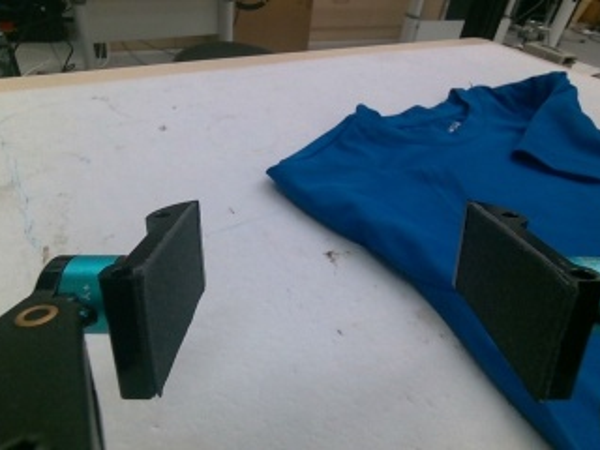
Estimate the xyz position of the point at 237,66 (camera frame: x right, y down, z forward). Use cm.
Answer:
(-6.0, -15.1, 38.3)

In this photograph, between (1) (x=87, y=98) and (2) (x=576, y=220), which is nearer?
(2) (x=576, y=220)

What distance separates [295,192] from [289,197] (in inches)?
0.42

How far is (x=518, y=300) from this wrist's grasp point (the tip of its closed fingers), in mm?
47

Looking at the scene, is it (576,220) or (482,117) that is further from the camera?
(482,117)

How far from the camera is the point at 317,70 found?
15.91 inches

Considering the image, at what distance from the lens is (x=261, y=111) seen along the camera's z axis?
31.2 cm

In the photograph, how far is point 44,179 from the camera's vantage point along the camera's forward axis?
8.40 inches

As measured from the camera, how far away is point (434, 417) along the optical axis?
14.0 centimetres

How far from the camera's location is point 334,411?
13.6cm

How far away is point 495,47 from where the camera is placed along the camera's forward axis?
0.585 metres

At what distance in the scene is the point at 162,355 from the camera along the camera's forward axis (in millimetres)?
78

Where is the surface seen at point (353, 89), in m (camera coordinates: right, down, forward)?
(0.050, -0.126, 0.378)

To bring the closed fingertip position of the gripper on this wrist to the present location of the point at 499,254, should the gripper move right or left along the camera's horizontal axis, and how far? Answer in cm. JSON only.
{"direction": "right", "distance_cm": 3.5}

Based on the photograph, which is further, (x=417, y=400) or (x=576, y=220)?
(x=576, y=220)

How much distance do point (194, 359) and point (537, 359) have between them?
0.360ft

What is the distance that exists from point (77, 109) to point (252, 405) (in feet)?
0.797

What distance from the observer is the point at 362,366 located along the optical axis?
151 millimetres

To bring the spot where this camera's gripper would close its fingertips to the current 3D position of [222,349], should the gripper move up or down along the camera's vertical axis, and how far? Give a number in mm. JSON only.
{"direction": "down", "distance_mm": 40}

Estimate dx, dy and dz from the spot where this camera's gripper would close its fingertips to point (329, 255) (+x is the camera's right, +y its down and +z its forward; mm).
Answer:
(5, 8, 82)

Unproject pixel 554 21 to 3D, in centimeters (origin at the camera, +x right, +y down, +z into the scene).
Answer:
(160.4, -128.6, 256.7)

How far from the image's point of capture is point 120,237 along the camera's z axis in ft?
0.615

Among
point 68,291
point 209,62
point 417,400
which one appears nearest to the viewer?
point 68,291

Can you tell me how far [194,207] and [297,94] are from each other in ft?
0.889

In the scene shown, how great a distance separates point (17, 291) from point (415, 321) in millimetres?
160

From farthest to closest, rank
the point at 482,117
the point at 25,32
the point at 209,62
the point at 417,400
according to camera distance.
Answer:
the point at 25,32
the point at 209,62
the point at 482,117
the point at 417,400

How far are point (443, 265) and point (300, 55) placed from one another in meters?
0.327
